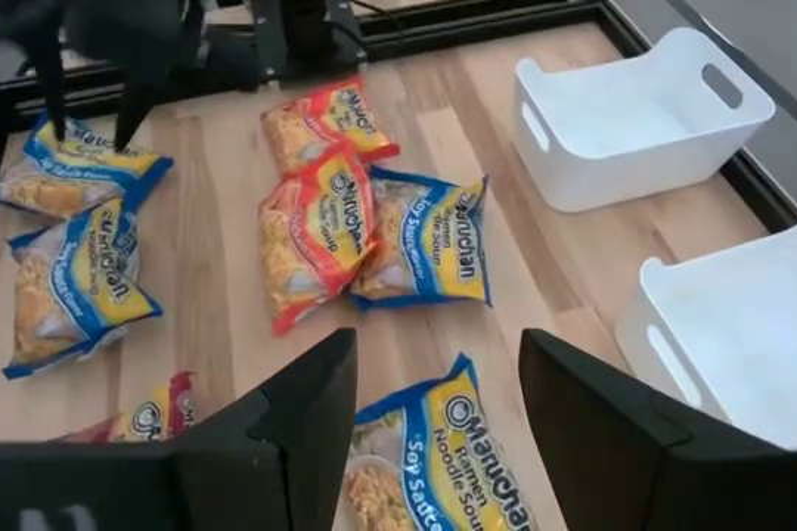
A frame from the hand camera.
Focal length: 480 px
- tool-frame up/down offset to the blue packet at (x=425, y=472): 168 mm down
